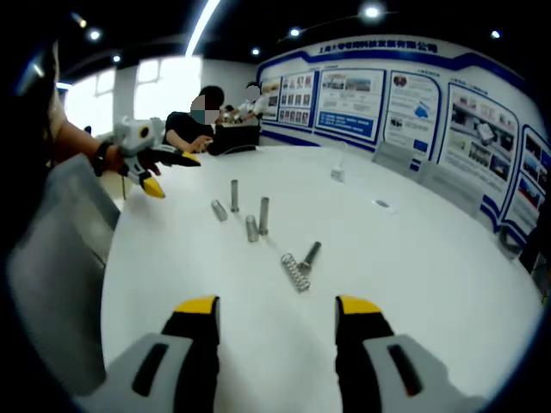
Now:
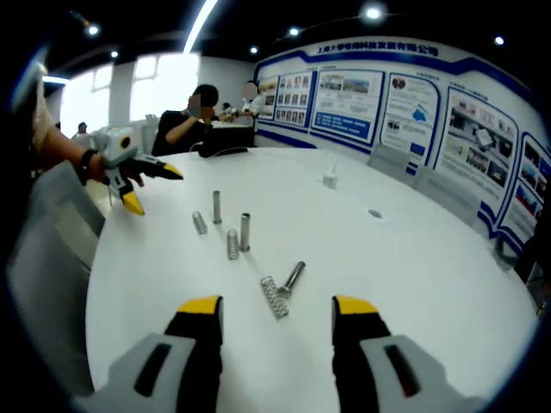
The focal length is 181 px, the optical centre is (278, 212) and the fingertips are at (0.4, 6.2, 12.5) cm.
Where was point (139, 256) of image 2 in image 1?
[157, 244]
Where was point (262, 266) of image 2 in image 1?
[280, 246]
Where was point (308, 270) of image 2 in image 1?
[323, 251]
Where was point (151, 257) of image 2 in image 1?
[171, 242]
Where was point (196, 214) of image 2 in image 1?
[215, 203]
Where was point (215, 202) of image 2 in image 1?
[233, 191]
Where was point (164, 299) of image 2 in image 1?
[182, 287]
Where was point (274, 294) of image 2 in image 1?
[294, 270]
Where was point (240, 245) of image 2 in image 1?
[259, 229]
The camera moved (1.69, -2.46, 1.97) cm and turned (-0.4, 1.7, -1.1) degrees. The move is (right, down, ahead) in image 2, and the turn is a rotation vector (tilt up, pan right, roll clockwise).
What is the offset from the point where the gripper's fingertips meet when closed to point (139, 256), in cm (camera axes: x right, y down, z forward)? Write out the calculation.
In image 1: (157, 244)
Lens distortion: too large to triangulate
Depth by eye ≈ 20.0 cm
Right of the camera ≈ -20.3 cm
Down from the camera ≈ 6.4 cm
Offset = (right, down, depth) − fingertips = (-20.3, 6.4, 20.0) − (0.4, 6.2, 12.5) = (-20.7, 0.2, 7.5) cm
Between the fingers? no
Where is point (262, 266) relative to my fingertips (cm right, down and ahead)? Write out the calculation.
In image 1: (280, 246)
Lens distortion: too large to triangulate
Depth by eye ≈ 23.4 cm
Right of the camera ≈ -2.2 cm
Down from the camera ≈ 7.2 cm
Offset = (right, down, depth) − fingertips = (-2.2, 7.2, 23.4) − (0.4, 6.2, 12.5) = (-2.6, 1.0, 10.9) cm
Between the fingers? no
